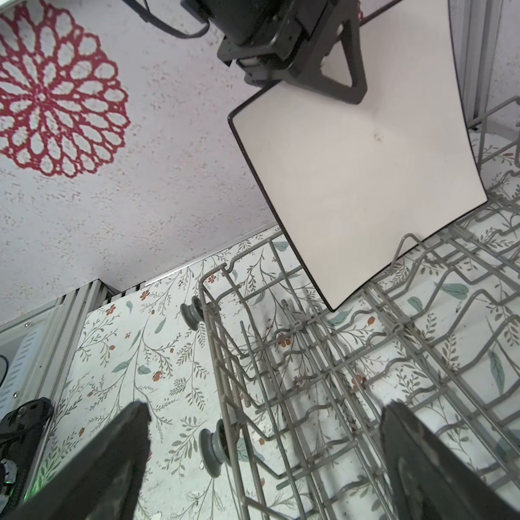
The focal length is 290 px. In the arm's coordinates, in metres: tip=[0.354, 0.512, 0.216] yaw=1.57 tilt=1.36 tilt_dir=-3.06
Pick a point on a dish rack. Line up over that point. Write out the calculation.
Dish rack: pixel (519, 327)
Going straight down, the gripper lands: below the picture
Offset right in the picture ≈ 0.175 m
Offset up in the picture ≈ 0.114 m
Picture right, in the arm's axes = (cos(yaw), sin(yaw)) = (cos(1.57), sin(1.57)) = (0.001, 1.000)
Picture up, in the arm's axes = (-sin(yaw), cos(yaw)) = (-1.000, 0.001)
Move = offset right * picture right + offset up * picture up = 0.175 * (0.001, 1.000) + 0.114 * (-1.000, 0.001) = (-0.114, 0.175) m
New position = tip + move = (0.354, 0.512) + (-0.114, 0.175) = (0.240, 0.687) m
Distance to move = sqrt((-0.114)^2 + 0.175^2) = 0.209 m
Lined up before moving (within 0.02 m)? 0.209 >= 0.02, so no
